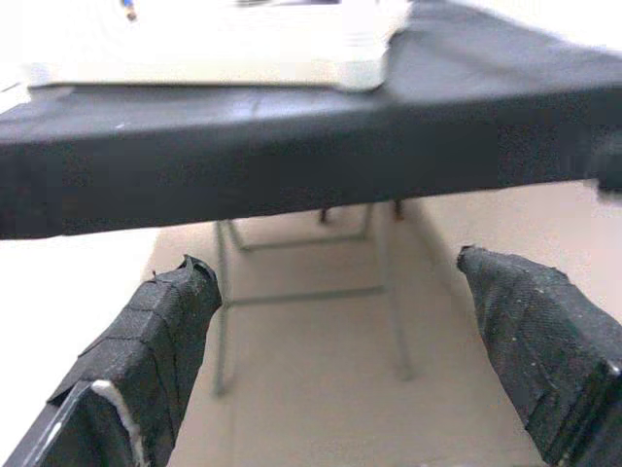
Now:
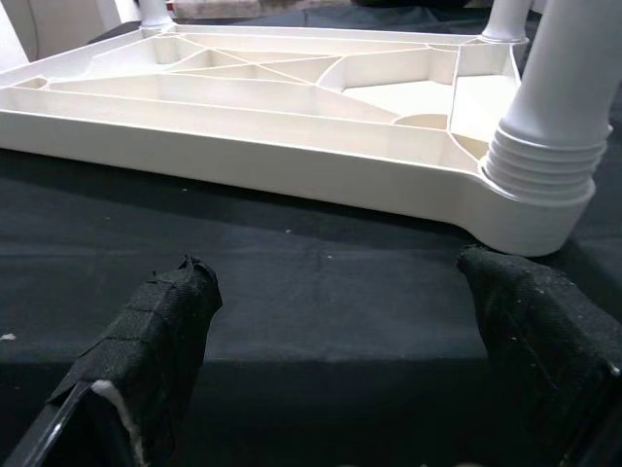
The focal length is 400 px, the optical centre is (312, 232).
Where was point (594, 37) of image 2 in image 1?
out of view
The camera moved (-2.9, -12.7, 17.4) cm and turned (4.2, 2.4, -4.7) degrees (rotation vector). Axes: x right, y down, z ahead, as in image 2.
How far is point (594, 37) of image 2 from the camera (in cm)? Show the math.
Same point in image 1: out of view, so can't triangulate
Estimated depth: about 15.0 cm
